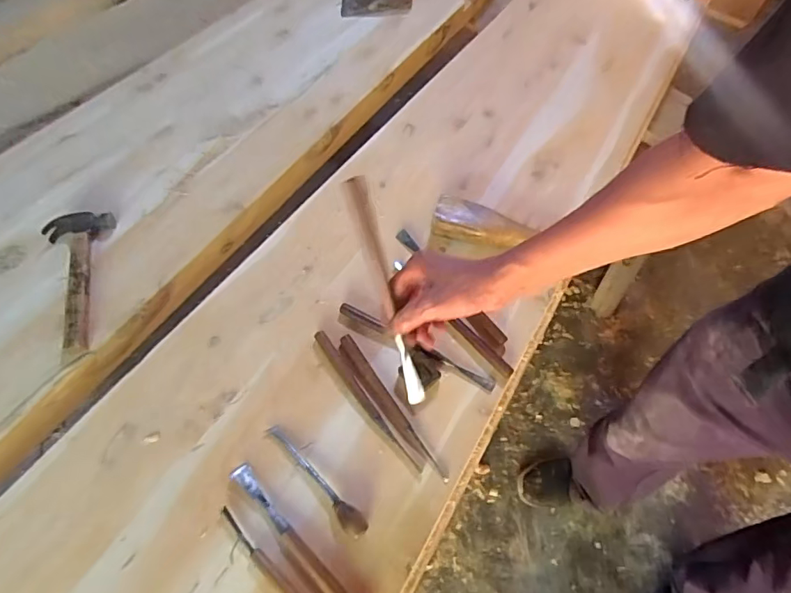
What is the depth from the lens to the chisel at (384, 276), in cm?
52.9
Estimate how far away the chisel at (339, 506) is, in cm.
64.7
